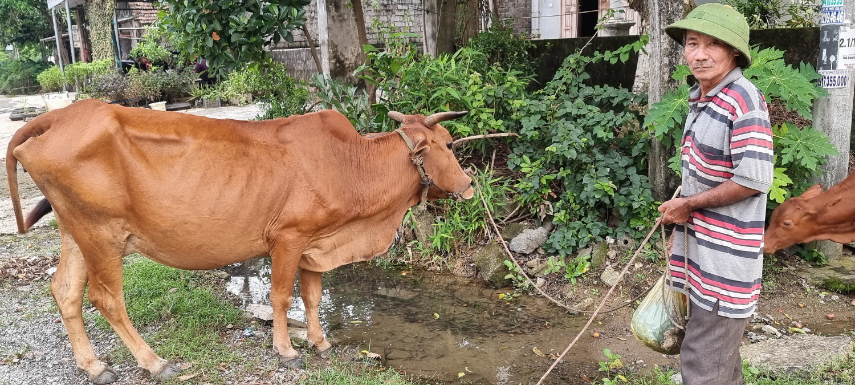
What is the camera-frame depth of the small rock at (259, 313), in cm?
464.5
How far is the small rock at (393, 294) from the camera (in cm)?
542.2
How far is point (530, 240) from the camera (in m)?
5.582
